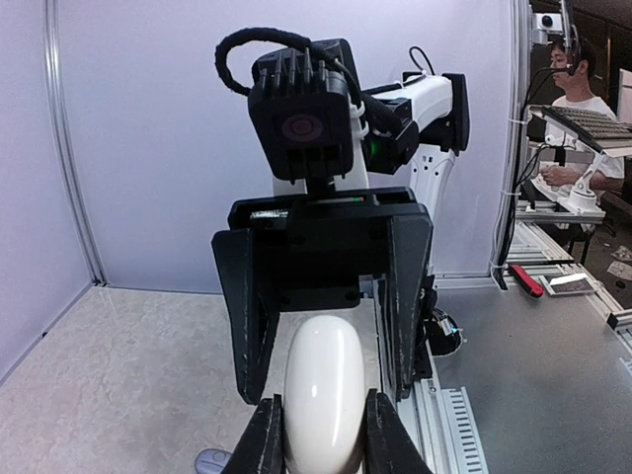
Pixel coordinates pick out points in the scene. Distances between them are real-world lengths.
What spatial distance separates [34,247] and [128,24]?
0.534m

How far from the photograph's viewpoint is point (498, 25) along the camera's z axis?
20.67 inches

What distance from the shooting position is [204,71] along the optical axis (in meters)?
0.612

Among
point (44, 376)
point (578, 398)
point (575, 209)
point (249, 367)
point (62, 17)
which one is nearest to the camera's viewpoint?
point (249, 367)

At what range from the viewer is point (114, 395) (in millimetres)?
468

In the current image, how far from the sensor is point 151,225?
767 mm

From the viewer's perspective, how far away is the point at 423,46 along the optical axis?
563 millimetres

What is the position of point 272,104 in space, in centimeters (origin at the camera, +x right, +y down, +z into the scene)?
(-1.5, -4.5, 11.1)

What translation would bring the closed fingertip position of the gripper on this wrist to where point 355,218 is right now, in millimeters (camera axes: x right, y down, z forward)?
(17, -60, 69)

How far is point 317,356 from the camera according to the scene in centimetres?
8.9

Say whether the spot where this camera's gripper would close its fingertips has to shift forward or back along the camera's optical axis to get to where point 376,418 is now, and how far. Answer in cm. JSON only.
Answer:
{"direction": "back", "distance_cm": 1.7}

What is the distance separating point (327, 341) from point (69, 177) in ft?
2.924

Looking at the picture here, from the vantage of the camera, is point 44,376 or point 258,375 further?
point 44,376

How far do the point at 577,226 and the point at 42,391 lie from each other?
5.914 ft

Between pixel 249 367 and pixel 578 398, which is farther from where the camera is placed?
pixel 578 398

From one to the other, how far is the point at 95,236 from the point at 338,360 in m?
0.923

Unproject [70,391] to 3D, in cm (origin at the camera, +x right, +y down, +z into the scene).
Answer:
(-42.8, 26.8, 46.0)

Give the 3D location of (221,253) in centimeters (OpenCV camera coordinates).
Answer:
(-4.6, 0.8, 16.4)

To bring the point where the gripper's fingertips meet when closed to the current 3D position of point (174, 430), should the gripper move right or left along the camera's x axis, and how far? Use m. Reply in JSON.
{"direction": "left", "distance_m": 0.206}

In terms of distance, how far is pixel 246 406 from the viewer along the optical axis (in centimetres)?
47.0

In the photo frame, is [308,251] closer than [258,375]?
No

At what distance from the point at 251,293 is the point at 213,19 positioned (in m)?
0.636

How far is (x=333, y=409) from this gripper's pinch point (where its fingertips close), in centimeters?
1.9

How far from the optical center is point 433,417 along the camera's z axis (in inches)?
16.94

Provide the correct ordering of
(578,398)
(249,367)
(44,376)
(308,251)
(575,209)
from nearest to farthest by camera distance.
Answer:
(249,367) → (308,251) → (578,398) → (44,376) → (575,209)

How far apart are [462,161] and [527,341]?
1.222 feet

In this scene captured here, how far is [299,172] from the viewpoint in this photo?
145mm
